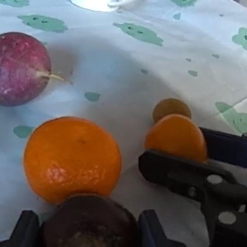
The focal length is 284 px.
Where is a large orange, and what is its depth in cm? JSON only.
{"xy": [73, 159], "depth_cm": 12.2}
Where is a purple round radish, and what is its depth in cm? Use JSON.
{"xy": [11, 69], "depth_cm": 16.2}
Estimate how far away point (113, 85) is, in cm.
22.7
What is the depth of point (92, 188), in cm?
12.4
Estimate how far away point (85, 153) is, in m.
0.125
